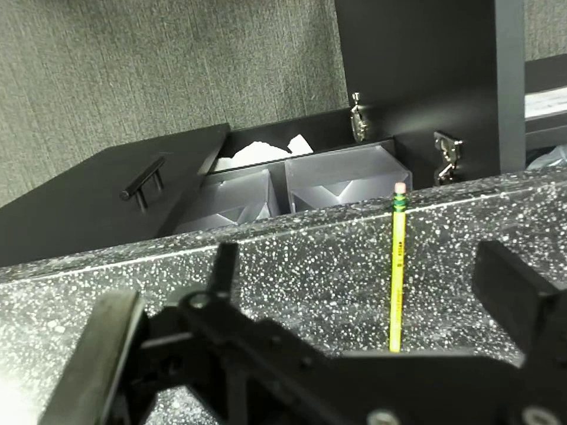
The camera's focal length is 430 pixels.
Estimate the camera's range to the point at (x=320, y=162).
I'd estimate 649 millimetres.

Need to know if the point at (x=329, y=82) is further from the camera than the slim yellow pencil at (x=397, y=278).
Yep.

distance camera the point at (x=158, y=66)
Roughly 1094 millimetres.

